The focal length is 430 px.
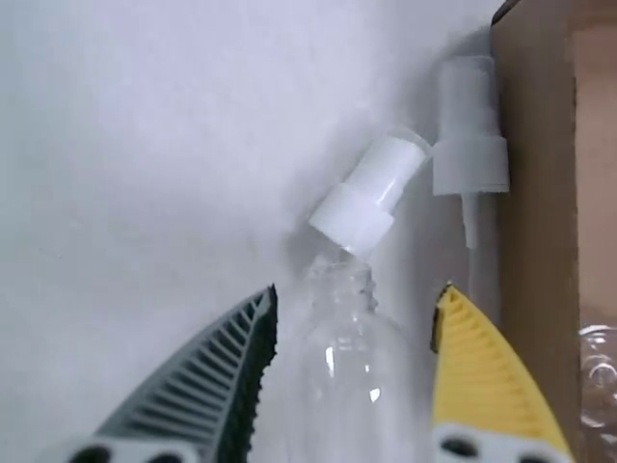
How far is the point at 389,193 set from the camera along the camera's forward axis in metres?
0.145

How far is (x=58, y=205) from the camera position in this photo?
17.0 centimetres

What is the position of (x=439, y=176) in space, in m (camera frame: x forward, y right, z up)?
(0.147, 0.044, 0.020)

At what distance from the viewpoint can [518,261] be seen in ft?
0.472

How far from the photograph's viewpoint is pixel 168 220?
0.555 ft

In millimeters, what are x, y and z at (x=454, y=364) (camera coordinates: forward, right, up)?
(102, 34, -30)

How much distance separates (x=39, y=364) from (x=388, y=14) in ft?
0.624

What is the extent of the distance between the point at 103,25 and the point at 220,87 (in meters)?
0.050

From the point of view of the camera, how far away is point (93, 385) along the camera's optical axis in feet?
0.573

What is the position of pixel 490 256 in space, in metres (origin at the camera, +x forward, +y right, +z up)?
(0.163, 0.067, -0.008)

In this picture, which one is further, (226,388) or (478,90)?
(478,90)

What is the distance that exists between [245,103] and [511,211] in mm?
103

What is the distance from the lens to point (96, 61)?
0.542 feet

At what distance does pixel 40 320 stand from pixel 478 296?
17.1 cm

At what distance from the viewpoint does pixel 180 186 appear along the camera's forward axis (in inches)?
6.61

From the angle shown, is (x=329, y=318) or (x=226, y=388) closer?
(x=226, y=388)

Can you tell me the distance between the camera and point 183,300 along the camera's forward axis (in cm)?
17.1

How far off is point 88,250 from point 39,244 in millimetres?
19

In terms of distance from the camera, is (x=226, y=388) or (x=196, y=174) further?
(x=196, y=174)

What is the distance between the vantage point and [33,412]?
0.575 feet
